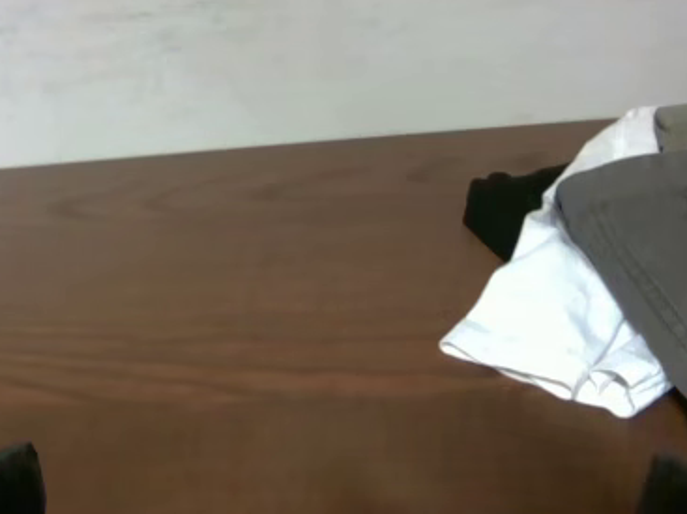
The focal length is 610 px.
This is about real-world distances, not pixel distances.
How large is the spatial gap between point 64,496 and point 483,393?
0.711ft

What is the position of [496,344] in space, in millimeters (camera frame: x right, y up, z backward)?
(84, -48, -331)

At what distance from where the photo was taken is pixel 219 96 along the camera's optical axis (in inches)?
23.75

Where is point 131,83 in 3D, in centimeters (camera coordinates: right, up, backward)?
(-20.9, 17.1, -60.3)

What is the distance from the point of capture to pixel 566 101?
572 mm

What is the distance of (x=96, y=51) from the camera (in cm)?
59.0

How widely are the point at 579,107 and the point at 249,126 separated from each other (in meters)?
0.319

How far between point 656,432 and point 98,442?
0.923 feet

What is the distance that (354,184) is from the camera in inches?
20.96

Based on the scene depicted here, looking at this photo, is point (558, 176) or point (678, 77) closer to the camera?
point (558, 176)

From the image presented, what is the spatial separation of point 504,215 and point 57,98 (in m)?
0.469

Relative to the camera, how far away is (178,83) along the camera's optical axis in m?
0.600

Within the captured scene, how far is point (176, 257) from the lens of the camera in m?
0.468

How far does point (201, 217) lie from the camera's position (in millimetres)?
515

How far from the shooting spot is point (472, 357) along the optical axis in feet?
1.088

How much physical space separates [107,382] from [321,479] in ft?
0.501

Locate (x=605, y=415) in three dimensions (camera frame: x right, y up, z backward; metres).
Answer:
(0.128, -0.078, -0.293)

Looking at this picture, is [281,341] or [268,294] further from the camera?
[268,294]

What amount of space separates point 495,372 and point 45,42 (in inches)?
20.77

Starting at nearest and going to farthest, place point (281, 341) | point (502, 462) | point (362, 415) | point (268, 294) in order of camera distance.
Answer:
point (502, 462) → point (362, 415) → point (281, 341) → point (268, 294)

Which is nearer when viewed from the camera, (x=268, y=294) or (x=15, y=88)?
(x=268, y=294)

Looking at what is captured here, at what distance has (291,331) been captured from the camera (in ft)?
1.237

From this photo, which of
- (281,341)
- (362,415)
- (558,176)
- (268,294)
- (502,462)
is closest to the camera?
(502,462)
